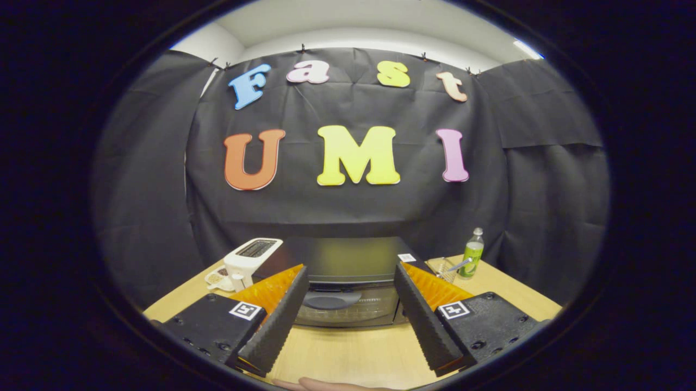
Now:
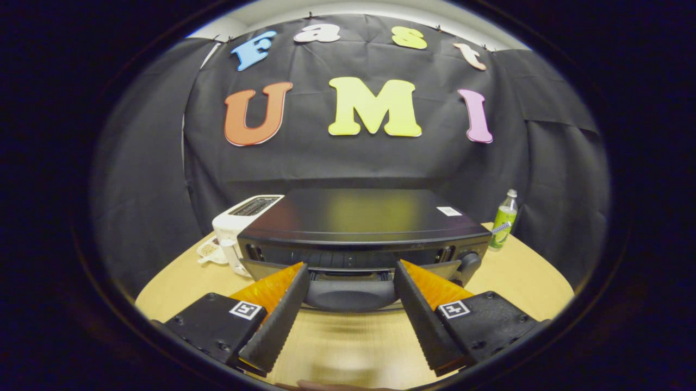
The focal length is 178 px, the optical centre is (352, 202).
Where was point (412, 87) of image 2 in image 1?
[393, 132]
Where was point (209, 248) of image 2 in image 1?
[215, 277]
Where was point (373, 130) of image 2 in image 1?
[356, 180]
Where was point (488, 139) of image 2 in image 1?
[464, 177]
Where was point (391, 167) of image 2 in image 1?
[372, 212]
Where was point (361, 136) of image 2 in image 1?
[345, 186]
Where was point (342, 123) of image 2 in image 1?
[329, 173]
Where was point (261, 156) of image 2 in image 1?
[258, 201]
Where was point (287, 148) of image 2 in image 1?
[281, 195]
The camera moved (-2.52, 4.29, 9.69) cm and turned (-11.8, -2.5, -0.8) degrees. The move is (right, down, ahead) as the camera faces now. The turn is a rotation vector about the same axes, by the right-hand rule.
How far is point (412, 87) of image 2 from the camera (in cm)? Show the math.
Same point in image 1: (393, 132)
Lens distortion: too large to triangulate
Estimated depth ~ 55.9 cm
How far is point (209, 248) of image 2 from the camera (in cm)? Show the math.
Same point in image 1: (215, 277)
Lens distortion: too large to triangulate
Estimated depth ~ 36.5 cm
